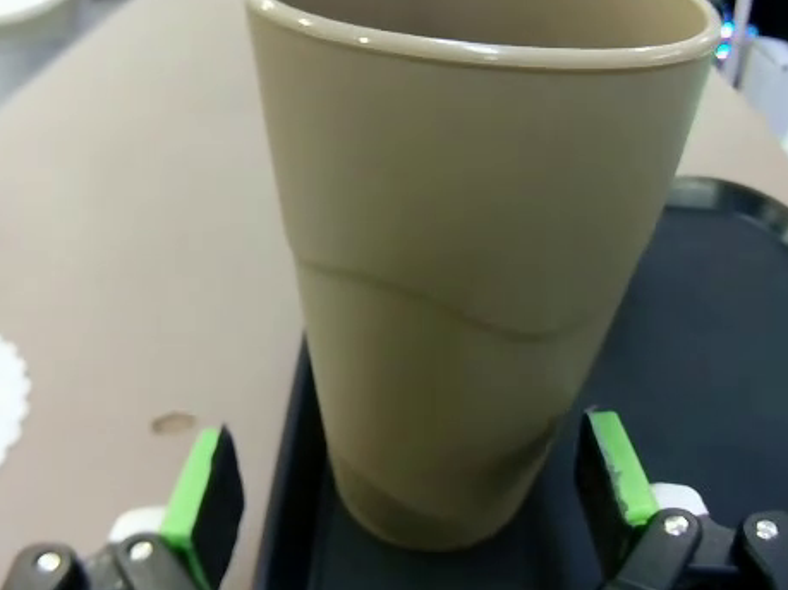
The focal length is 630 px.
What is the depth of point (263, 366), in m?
0.24
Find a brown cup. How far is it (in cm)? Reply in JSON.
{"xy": [481, 95], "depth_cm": 7.4}
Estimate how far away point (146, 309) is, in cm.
26.4
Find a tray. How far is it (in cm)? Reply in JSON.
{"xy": [752, 381], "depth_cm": 21.9}
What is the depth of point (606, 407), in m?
0.22
